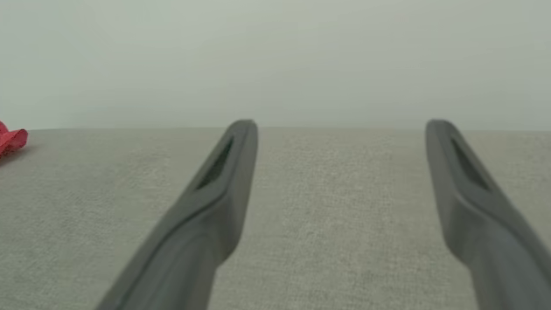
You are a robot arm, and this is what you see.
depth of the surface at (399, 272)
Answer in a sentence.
Looking through the camera, the surface at (399, 272) is about 279 millimetres away.
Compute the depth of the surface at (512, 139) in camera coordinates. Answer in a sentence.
The estimated depth of the surface at (512, 139) from the camera is 406 millimetres.
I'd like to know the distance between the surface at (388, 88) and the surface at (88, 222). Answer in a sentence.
The surface at (388, 88) and the surface at (88, 222) sit about 444 millimetres from each other.
